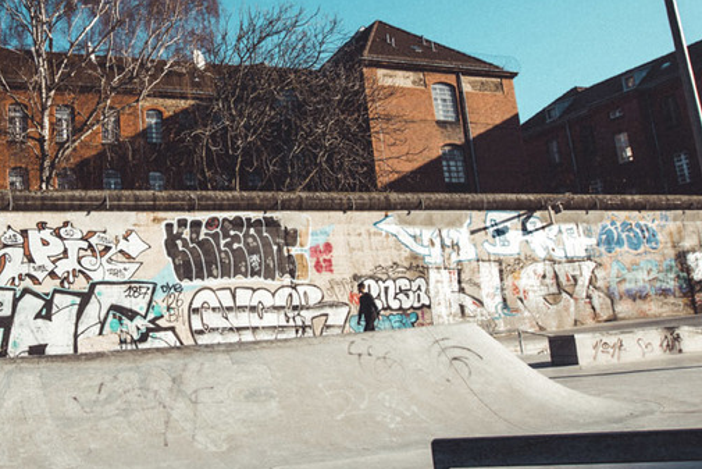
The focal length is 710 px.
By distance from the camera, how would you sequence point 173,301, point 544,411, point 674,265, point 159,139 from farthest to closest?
point 159,139
point 674,265
point 173,301
point 544,411

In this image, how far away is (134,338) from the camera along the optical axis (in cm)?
1436

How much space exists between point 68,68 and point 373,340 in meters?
16.6

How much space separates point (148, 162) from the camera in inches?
1242

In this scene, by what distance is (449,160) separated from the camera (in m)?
35.6

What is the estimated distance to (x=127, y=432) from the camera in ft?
17.2

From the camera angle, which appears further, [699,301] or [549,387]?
[699,301]

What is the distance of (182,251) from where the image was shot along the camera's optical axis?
50.1 ft

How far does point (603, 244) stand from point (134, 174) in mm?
19396

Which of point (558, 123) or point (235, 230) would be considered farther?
point (558, 123)

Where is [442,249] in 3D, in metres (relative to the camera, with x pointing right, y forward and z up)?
(2.09, 18.80, -0.33)

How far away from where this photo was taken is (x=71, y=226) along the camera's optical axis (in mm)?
14078

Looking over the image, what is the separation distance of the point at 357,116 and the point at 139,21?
10.1m

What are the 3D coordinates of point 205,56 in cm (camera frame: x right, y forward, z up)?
(-495, 2288, 597)

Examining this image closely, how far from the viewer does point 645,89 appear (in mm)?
43829

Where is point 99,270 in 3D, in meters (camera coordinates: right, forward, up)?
(-5.33, 14.22, -0.77)

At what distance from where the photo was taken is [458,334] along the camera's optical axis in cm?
700

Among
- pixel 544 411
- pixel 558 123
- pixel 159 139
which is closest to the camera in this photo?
pixel 544 411

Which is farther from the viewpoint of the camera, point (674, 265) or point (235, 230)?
point (674, 265)

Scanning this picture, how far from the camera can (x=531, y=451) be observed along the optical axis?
3186 millimetres

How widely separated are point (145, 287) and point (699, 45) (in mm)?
39244

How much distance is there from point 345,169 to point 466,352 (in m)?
19.9

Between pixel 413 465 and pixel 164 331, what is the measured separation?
1058 cm
